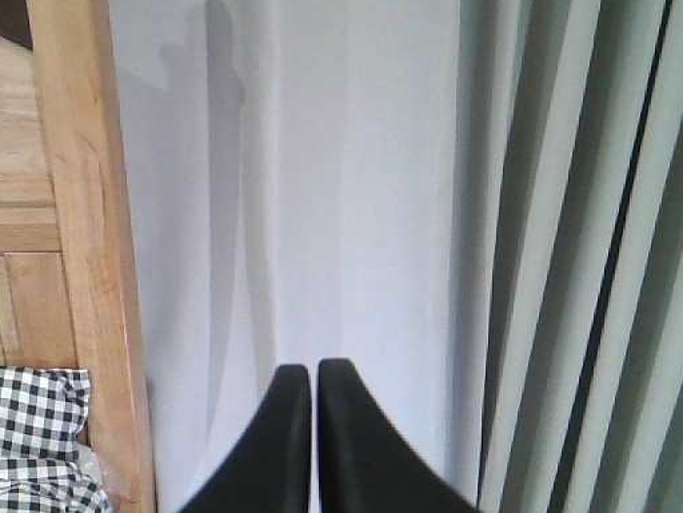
How far is the spot at pixel (668, 110) from where the picture was taken, in m? Round it.
0.87 metres
For this image, determine the depth of the spot at pixel (260, 409). [m] Round it.
0.10 metres
Camera-wise, the spot at pixel (623, 112) or the spot at pixel (31, 206), which is closer?
The spot at pixel (31, 206)
The spot at pixel (72, 385) closer than 1 metre to the lens? Return a boolean.
True
